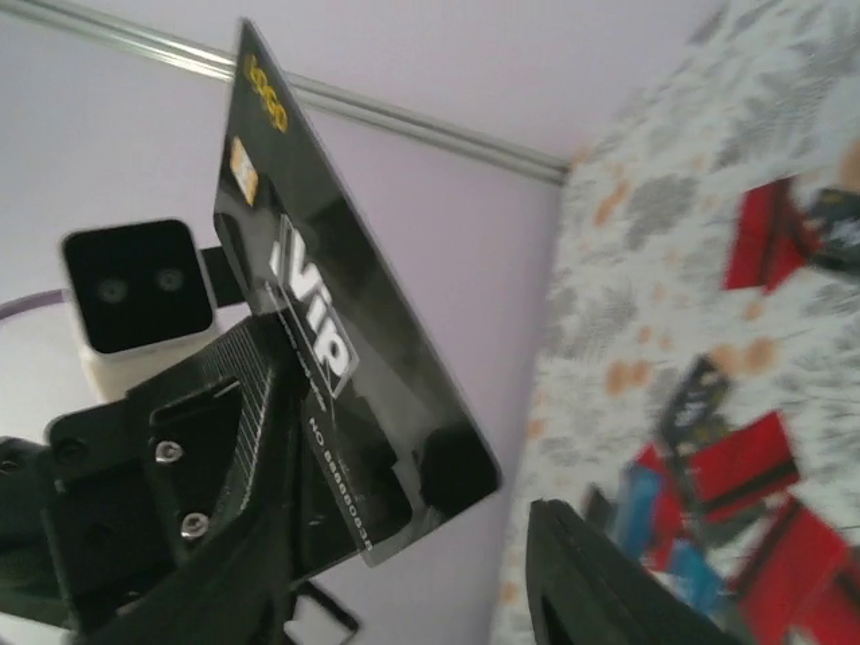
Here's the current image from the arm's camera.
Leaving out the nearer of the red card at column 797, row 558 and the black VIP credit card at column 394, row 437 to the camera, is the black VIP credit card at column 394, row 437 the one left?
A. no
B. yes
=> A
If the black VIP credit card at column 394, row 437 were spun around to face directly away from the red card at column 797, row 558, which side of the picture would it be facing, left or right?
A. right
B. left
=> B
In the camera image, is it false that the red card at column 797, row 558 isn't on the black VIP credit card at column 394, row 437's right?
A. no
B. yes
=> B
Would the red card at column 797, row 558 need a longer hook than the black VIP credit card at column 394, row 437 to pull it in to the camera?
A. no
B. yes
=> B
